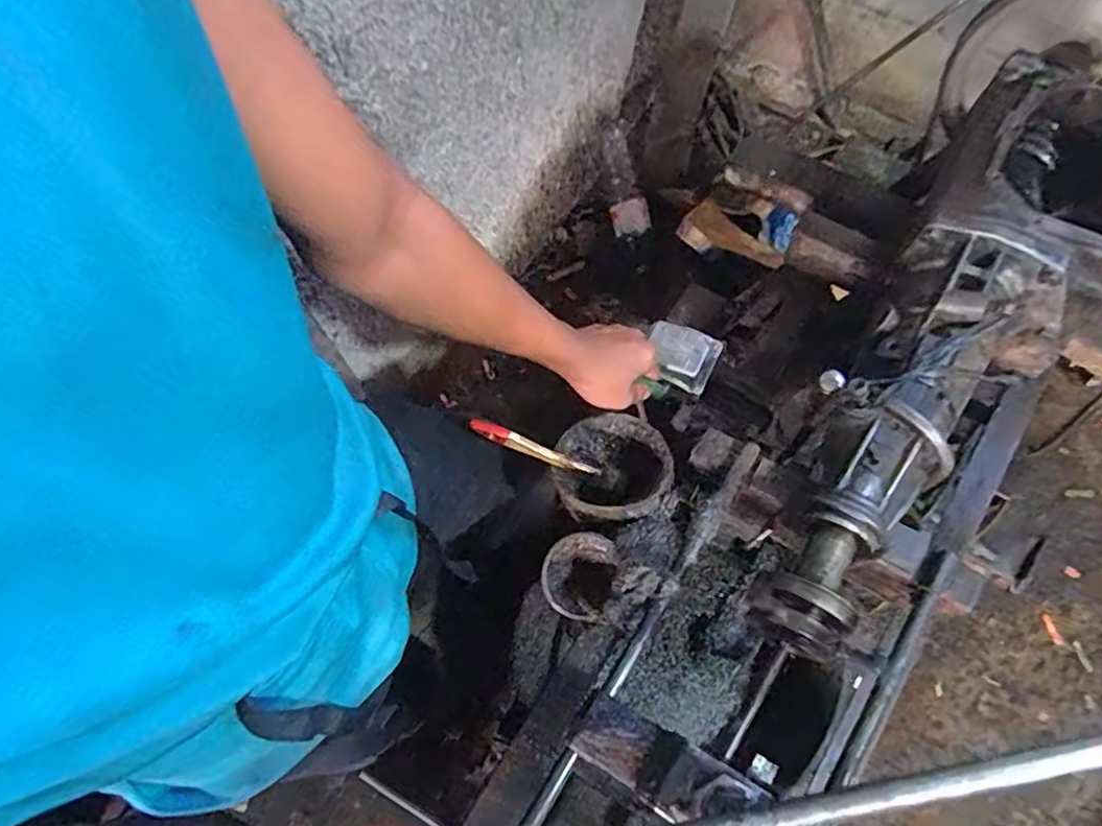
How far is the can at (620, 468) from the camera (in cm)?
70.8
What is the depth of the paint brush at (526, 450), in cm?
68.4
